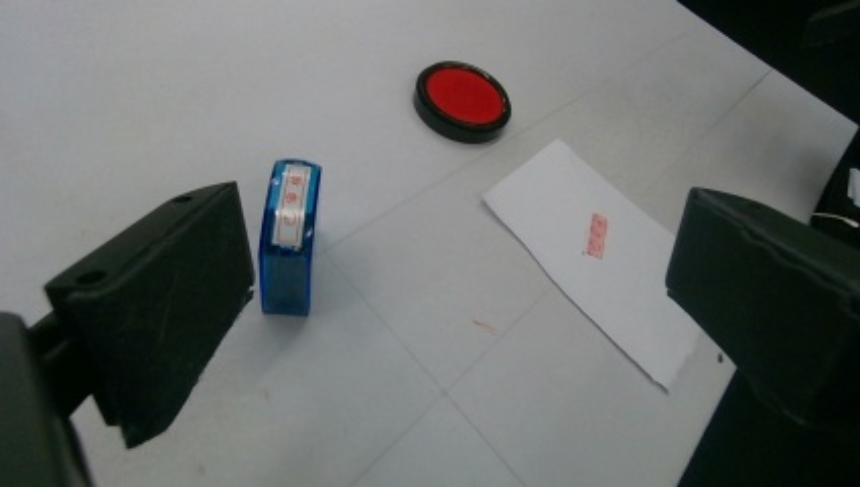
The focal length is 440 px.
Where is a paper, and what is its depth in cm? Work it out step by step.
Pixel: (599, 244)
Opposite edges: (520, 168), (696, 340)
Size in pixels = sqrt((696 - 520)**2 + (340 - 168)**2) = 246 px
Actual size ~ 15.0 cm
Distance = focal length * actual size / size in pixels = 440 * 15.0 / 246 = 26.8 cm
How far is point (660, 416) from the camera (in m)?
0.23
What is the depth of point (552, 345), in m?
0.23
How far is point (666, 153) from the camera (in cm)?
35.5
